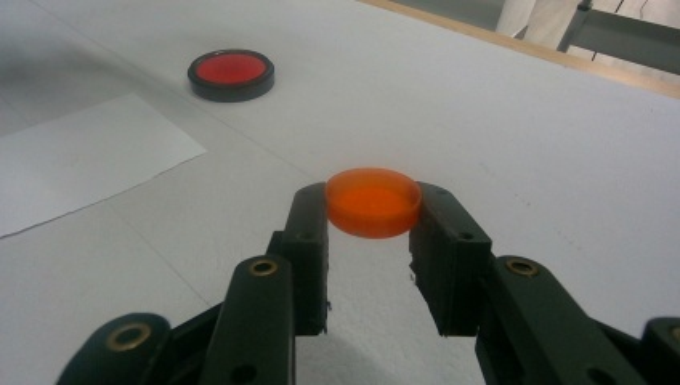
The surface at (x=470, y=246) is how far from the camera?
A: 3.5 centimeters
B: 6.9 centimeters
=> B: 6.9 centimeters
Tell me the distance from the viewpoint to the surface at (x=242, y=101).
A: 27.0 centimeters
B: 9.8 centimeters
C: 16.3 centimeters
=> A: 27.0 centimeters
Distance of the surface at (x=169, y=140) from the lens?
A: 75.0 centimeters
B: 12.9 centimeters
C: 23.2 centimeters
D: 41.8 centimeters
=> C: 23.2 centimeters
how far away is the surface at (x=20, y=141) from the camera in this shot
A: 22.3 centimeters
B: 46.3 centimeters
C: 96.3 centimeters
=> A: 22.3 centimeters
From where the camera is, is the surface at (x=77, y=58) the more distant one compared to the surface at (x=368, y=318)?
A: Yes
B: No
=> A: Yes
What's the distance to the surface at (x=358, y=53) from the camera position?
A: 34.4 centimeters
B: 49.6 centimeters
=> A: 34.4 centimeters
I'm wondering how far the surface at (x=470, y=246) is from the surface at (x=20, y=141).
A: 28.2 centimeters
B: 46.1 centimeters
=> A: 28.2 centimeters
